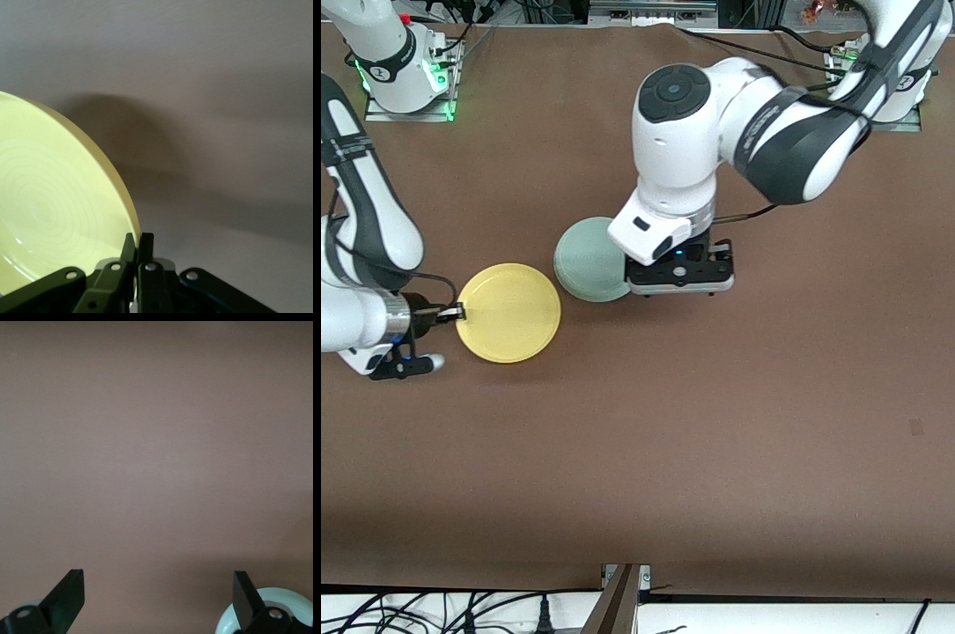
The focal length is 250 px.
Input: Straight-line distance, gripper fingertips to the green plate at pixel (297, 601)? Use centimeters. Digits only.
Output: 29.7
